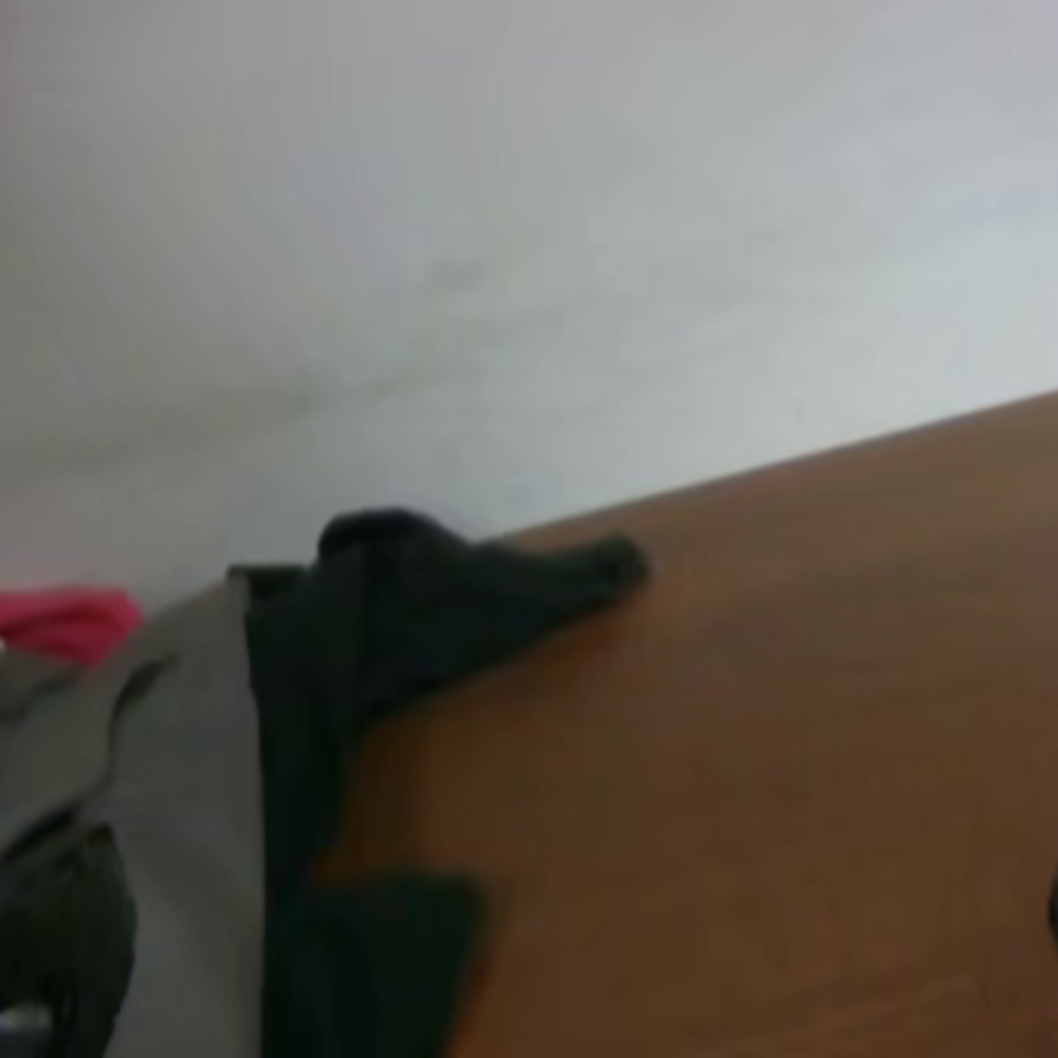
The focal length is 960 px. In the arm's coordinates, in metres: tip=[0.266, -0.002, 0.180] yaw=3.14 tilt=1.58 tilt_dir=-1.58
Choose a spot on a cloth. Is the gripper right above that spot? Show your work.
Cloth: at (180, 747)
Spot straight below the gripper: below the picture
Offset right in the picture ≈ -0.182 m
Offset up in the picture ≈ 0.208 m
Picture right, in the arm's axes = (cos(yaw), sin(yaw)) = (cos(3.14), sin(3.14)) = (-1.000, 0.002)
Picture up, in the arm's axes = (-sin(yaw), cos(yaw)) = (-0.002, -1.000)
Move = offset right · picture right + offset up · picture up = -0.182 · (-1.000, 0.002) + 0.208 · (-0.002, -1.000) = (0.182, -0.208) m
Goal = tip + move = (0.266, -0.002) + (0.182, -0.208) = (0.448, -0.210) m
Length of the move = √(0.182² + (-0.208)²) = 0.276 m
Lined up (within 0.02 m)? 0.276 ≥ 0.02, so no
